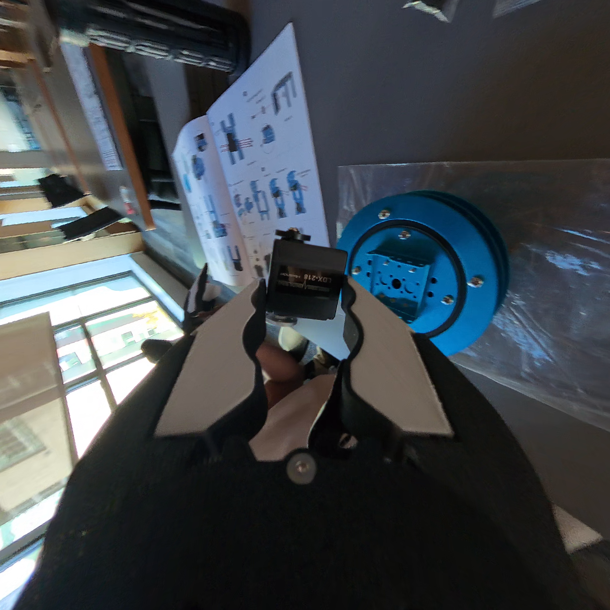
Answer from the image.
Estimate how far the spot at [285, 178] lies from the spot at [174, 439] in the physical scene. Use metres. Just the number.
0.340
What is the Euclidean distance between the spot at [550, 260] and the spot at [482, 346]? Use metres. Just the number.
0.087
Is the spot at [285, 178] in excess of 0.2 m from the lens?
yes
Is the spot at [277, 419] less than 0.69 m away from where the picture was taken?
yes
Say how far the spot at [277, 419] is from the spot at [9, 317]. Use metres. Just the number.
4.634
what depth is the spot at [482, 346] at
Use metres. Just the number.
0.230
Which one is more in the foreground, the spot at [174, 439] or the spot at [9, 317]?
spot at [174, 439]
